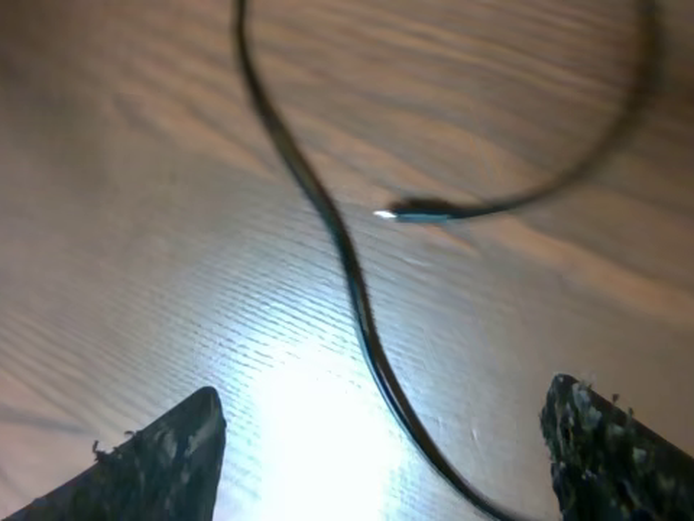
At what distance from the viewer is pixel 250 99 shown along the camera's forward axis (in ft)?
0.773

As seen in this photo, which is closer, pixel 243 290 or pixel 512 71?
pixel 512 71

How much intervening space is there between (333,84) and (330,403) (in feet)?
0.519

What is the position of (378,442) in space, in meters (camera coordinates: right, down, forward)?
(0.016, 0.092, 0.238)

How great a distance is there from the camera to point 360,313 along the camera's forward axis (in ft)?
0.763

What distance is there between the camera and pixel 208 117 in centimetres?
24.3

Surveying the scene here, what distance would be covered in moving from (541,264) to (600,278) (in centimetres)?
2.6

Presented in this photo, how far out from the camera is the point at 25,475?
0.311 metres

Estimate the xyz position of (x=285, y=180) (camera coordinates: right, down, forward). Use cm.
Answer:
(-3.0, -4.0, 23.6)

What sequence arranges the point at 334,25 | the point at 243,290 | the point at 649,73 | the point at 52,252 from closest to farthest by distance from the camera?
1. the point at 649,73
2. the point at 334,25
3. the point at 243,290
4. the point at 52,252

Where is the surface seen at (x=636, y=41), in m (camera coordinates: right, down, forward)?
(0.119, -0.090, 0.185)

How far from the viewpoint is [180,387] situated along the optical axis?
0.268 metres

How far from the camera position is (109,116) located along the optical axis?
10.23 inches

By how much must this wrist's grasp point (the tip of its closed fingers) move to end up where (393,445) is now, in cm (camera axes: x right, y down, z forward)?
(1.9, 5.9, 14.1)

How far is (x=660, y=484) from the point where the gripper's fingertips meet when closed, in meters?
0.051

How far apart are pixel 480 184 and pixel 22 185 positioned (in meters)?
0.261

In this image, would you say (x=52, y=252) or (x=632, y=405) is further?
(x=52, y=252)

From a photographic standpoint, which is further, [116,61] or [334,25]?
[116,61]

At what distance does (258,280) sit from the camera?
24.6 centimetres

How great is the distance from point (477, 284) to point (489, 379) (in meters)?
0.046

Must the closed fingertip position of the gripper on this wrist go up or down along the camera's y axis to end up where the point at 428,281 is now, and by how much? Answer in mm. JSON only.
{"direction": "up", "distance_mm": 24}

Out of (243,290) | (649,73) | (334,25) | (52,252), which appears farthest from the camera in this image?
(52,252)

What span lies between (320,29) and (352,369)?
166 mm

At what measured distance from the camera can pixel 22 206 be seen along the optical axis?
285mm

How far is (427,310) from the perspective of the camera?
8.77 inches

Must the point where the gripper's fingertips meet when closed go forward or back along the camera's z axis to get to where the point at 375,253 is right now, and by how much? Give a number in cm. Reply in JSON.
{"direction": "forward", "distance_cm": 13.2}

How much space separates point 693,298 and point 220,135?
23.2cm
